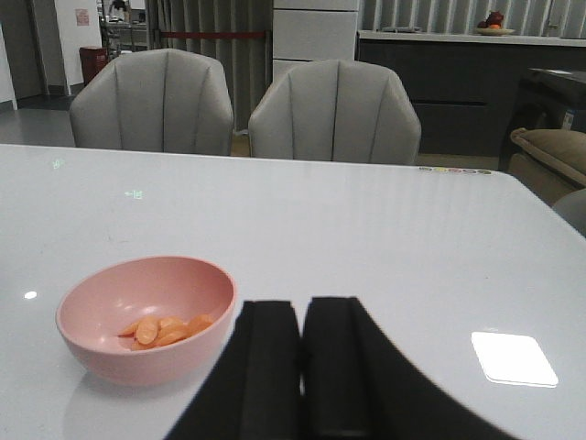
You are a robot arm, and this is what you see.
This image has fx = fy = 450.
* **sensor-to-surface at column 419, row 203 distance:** 72.8 centimeters
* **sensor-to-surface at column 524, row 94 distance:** 200.8 centimeters
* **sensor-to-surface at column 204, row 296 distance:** 41.2 centimeters
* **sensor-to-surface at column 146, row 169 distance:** 83.8 centimeters
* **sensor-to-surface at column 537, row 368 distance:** 38.6 centimeters
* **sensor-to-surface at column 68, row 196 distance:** 70.5 centimeters
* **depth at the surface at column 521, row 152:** 156.0 centimeters
